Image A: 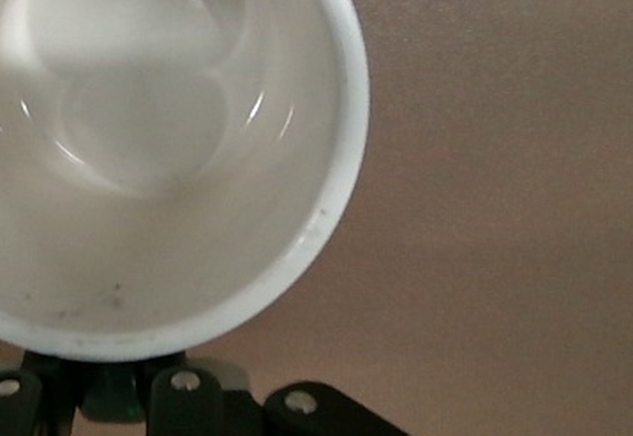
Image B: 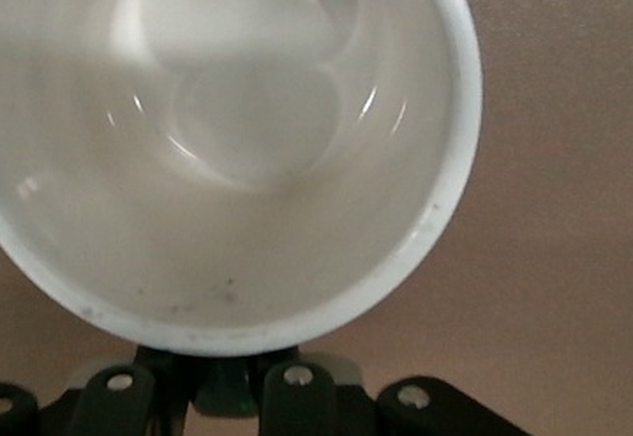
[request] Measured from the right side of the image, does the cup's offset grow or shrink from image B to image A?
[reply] grow
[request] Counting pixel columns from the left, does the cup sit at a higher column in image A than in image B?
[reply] no
